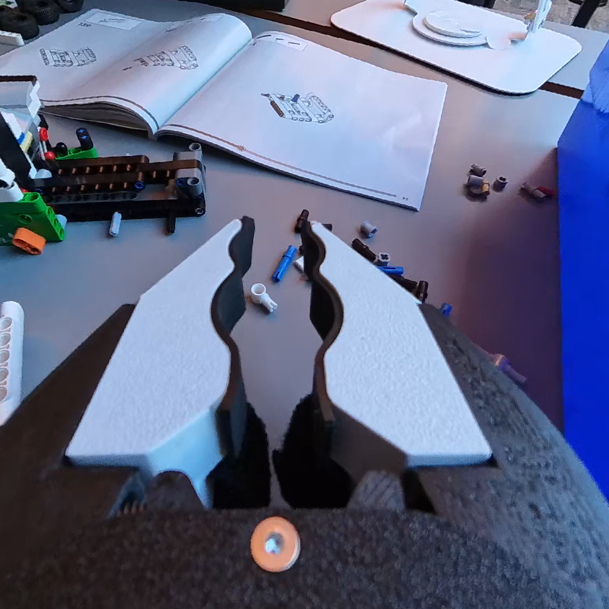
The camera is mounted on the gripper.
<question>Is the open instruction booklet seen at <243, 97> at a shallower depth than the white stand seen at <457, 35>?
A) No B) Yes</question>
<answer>B</answer>
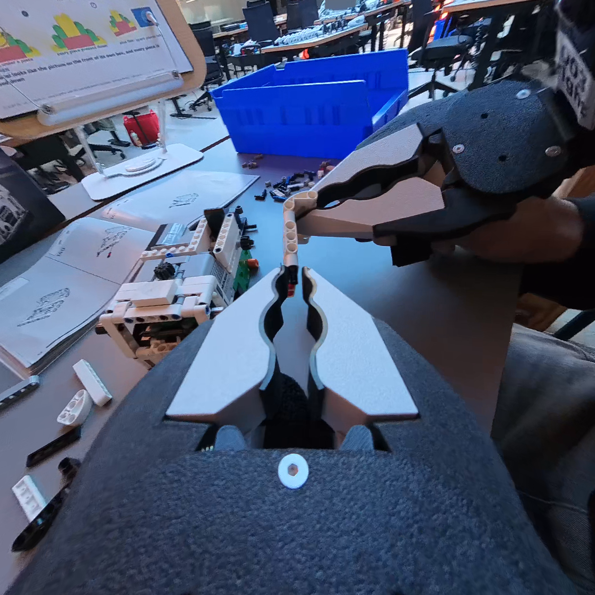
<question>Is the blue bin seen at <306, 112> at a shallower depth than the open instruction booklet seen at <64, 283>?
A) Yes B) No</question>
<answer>B</answer>
